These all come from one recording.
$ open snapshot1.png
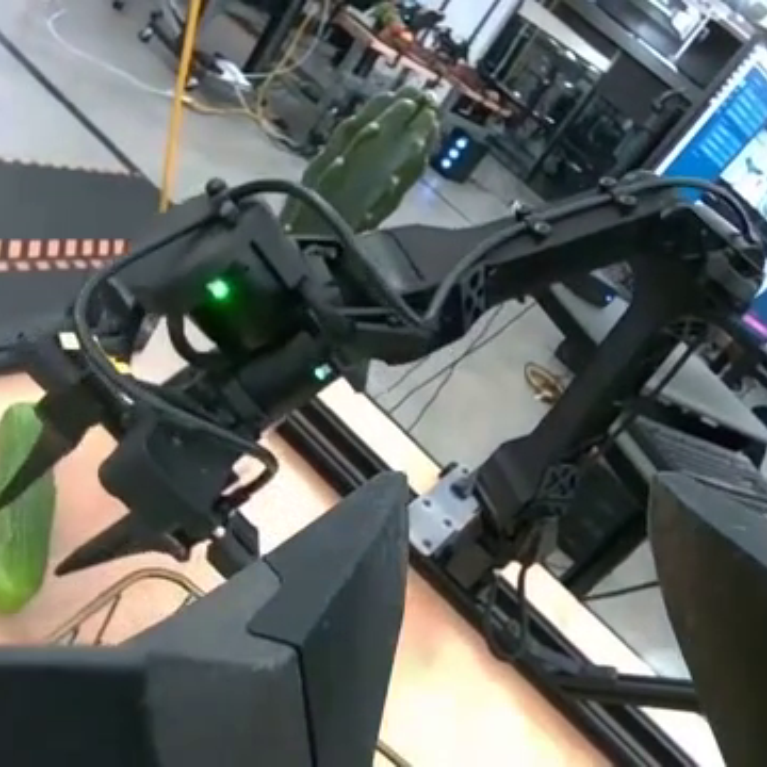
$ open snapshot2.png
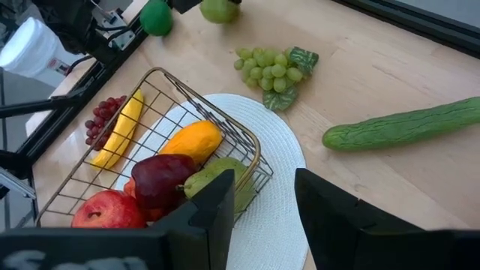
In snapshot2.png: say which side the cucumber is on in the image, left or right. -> right
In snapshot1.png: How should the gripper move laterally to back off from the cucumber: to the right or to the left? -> right
